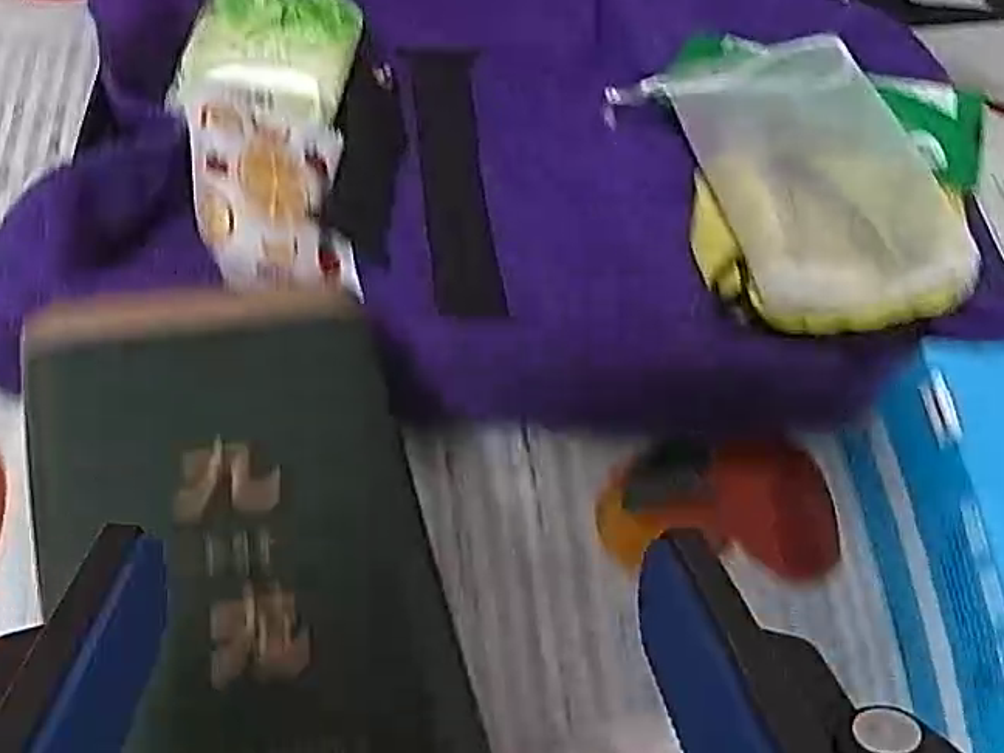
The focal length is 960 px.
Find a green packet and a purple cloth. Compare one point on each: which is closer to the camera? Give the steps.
Green packet: at (267, 39), depth ≈ 31.8 cm
Purple cloth: at (612, 333), depth ≈ 25.5 cm
Depths: 25.5 < 31.8
Closer to the camera: purple cloth
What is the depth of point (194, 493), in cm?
18.1
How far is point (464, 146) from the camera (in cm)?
33.5
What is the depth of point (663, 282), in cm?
31.1
